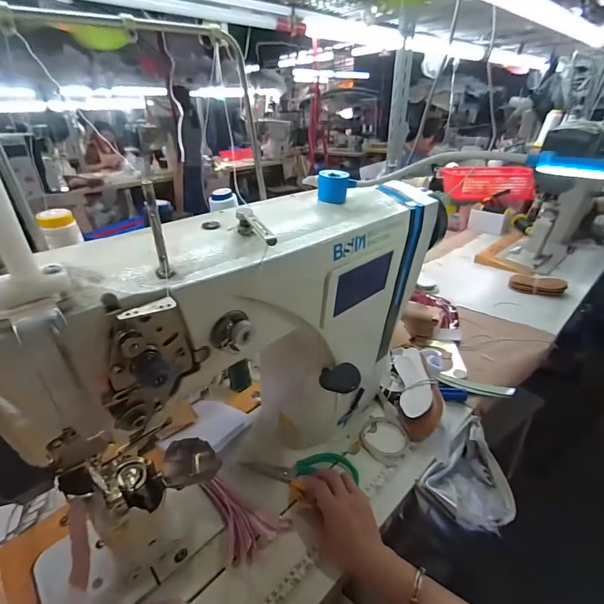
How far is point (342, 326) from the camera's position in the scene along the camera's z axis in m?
0.69

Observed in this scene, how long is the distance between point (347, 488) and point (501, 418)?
30.79 inches

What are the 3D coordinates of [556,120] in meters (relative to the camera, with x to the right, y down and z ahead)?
(0.882, -0.630, 1.166)

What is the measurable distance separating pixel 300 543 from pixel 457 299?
0.82 meters

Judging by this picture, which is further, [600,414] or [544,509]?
[544,509]

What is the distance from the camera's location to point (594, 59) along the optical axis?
146.3cm

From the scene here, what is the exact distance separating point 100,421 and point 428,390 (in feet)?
1.80

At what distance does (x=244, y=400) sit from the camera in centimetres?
67.3

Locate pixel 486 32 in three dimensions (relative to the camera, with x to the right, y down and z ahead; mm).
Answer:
(752, -1100, 1374)

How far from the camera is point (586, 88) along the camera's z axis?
1.49 m

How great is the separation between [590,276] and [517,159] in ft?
3.71

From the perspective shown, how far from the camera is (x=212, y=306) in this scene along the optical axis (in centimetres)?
30.3

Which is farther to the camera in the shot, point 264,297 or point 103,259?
point 264,297

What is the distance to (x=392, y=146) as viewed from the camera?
3.463ft

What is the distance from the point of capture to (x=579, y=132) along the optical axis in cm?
97.3

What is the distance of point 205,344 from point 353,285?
0.20 m

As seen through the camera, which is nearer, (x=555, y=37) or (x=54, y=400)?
(x=54, y=400)

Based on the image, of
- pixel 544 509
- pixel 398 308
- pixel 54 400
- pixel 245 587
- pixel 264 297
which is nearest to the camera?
pixel 54 400

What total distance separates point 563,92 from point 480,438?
1.78m

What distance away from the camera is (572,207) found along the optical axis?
1.27 meters

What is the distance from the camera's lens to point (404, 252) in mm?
475

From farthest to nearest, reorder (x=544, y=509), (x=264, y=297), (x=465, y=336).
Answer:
(x=544, y=509)
(x=465, y=336)
(x=264, y=297)

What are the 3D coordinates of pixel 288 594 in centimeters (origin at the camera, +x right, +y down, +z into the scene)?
(-1.7, 36.7, 42.5)
